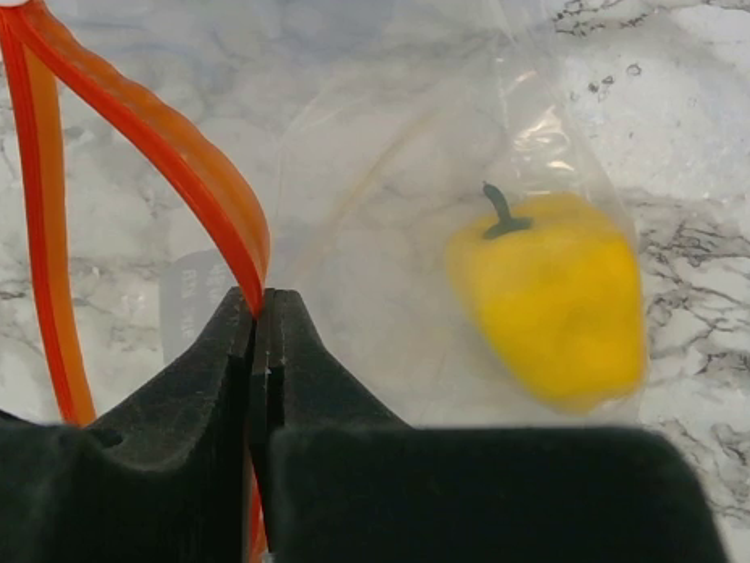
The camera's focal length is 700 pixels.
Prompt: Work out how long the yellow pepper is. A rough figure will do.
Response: Probably 11 cm.

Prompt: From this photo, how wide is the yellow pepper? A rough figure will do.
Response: Best guess: 7 cm.

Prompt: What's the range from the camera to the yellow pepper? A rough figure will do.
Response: The camera is 30 cm from the yellow pepper.

